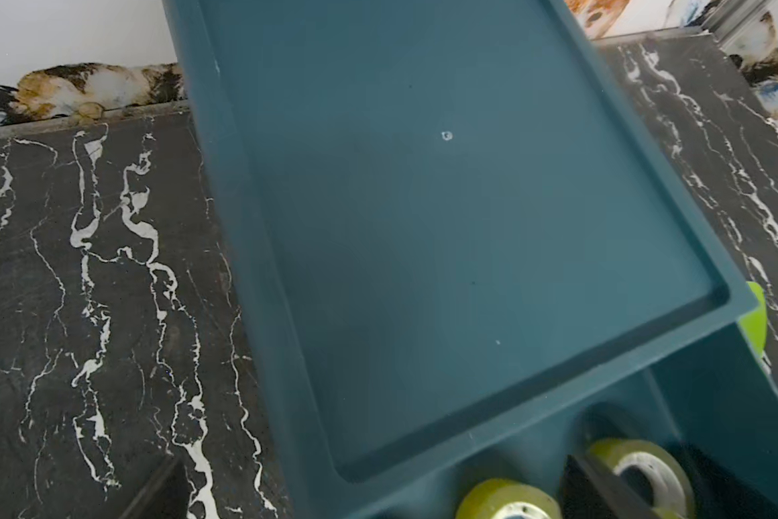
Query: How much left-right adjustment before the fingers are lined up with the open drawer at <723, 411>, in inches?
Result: Right by 6.0 inches
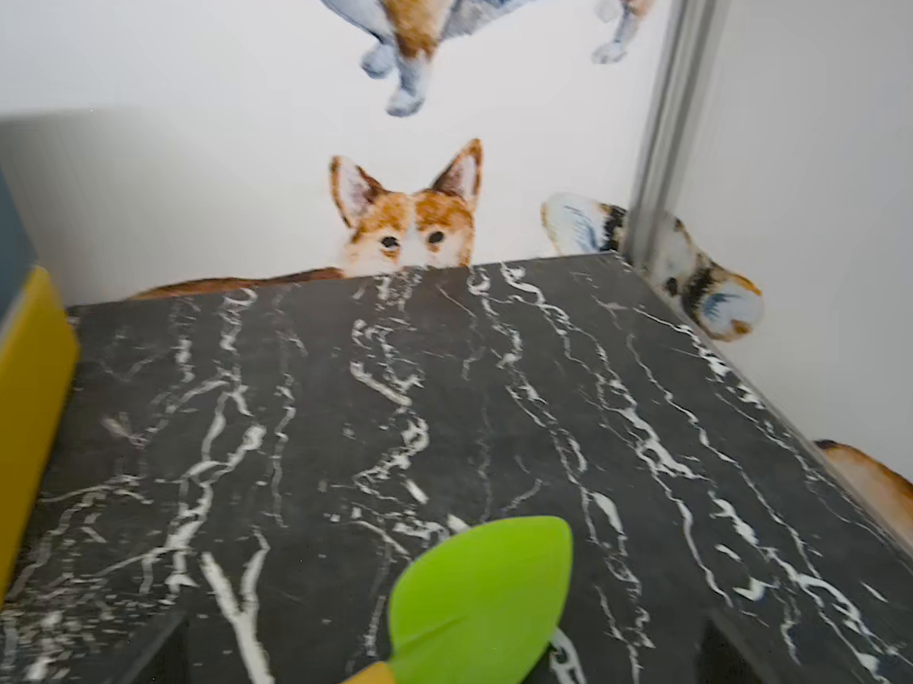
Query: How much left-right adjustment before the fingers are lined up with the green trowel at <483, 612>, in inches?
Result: Right by 0.6 inches
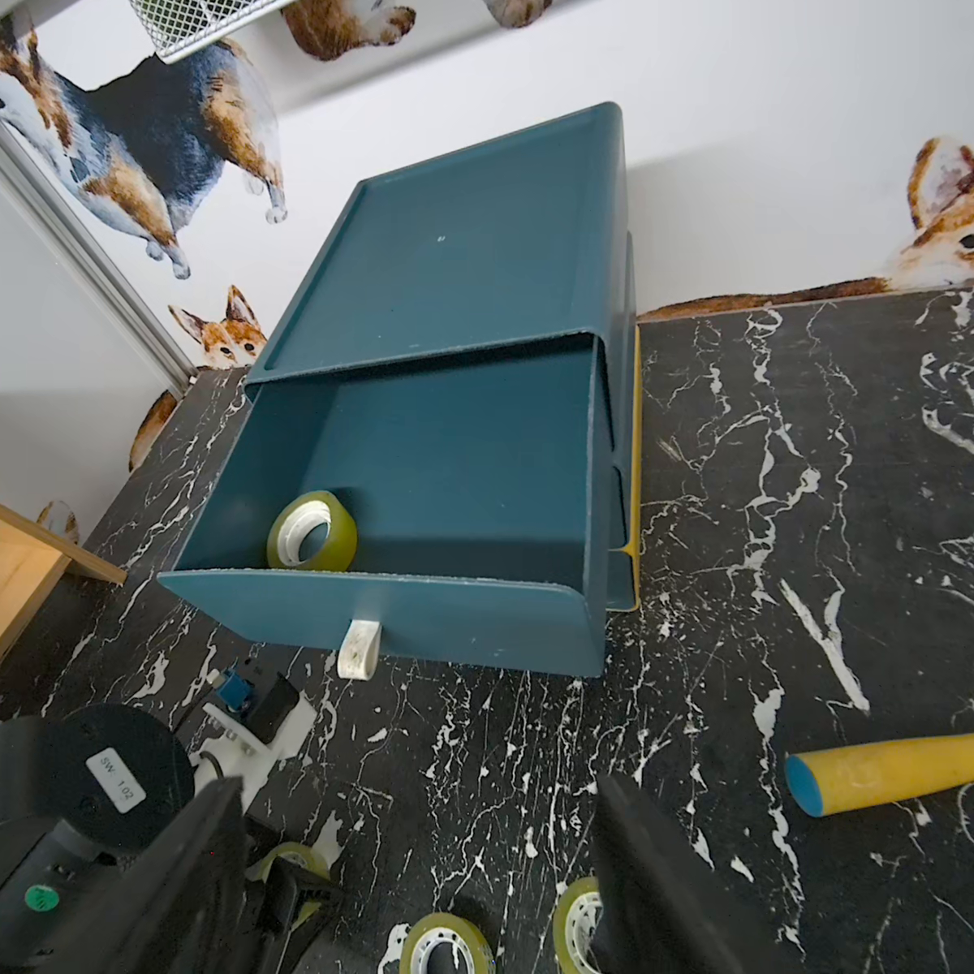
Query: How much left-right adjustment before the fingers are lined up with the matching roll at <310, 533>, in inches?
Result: Left by 2.5 inches
